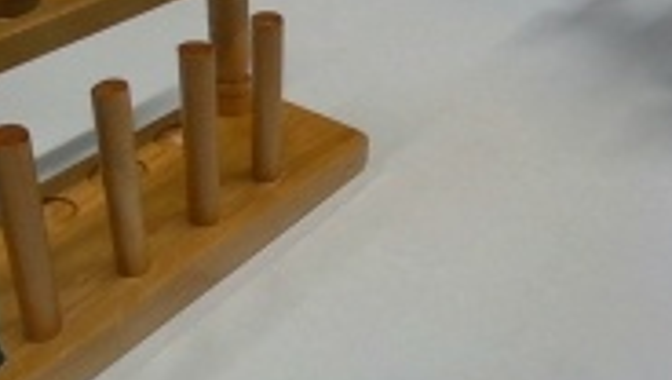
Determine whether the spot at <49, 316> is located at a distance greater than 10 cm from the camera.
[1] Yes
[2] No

1

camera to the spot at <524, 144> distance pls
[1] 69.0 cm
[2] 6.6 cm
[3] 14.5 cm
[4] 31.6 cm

4

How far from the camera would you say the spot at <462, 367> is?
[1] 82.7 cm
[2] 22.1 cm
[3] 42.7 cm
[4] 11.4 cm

2

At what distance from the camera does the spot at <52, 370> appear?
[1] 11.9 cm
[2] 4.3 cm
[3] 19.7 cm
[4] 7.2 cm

3

